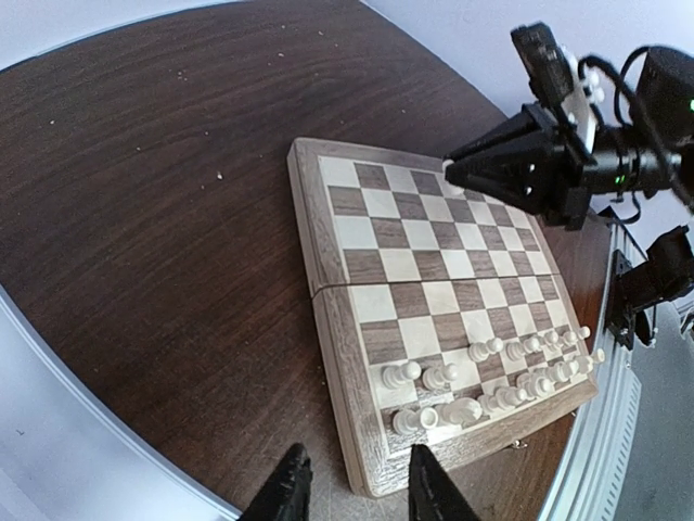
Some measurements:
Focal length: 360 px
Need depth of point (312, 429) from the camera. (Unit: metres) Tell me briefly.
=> Around 0.224 m.
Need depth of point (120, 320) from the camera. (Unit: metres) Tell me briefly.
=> Around 0.202 m.
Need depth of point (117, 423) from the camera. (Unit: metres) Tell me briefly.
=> Around 0.174 m.
